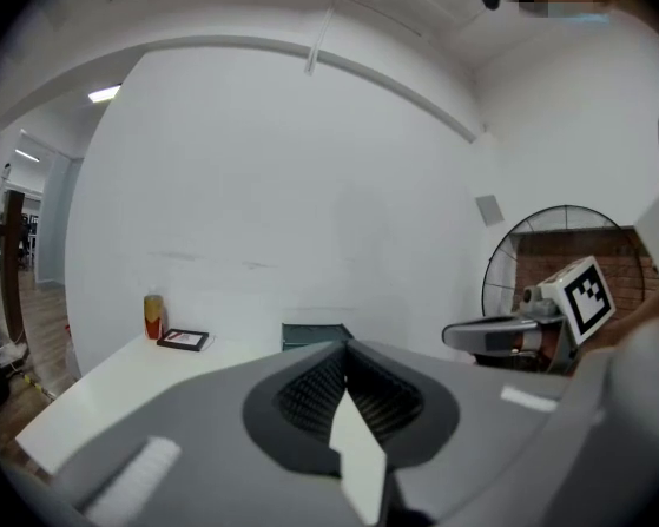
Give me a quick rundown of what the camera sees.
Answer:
Wide fisheye view of a white table against a big white wall, with dark gripper jaws in the foreground. A few items sit on the table, and on the right there's a second device with a fiducial marker in front of a round wire-framed object. A doorway on the left opens to another area with a wood-look floor.
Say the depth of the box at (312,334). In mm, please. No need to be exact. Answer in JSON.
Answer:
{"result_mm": 591}
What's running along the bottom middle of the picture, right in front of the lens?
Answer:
The gripper's dark textured jaws
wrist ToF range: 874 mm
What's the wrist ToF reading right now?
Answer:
874 mm
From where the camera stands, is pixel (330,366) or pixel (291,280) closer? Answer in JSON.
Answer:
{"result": "pixel (330,366)"}
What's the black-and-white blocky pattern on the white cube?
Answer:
A square fiducial marker
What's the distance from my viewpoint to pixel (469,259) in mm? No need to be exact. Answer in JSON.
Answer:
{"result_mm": 920}
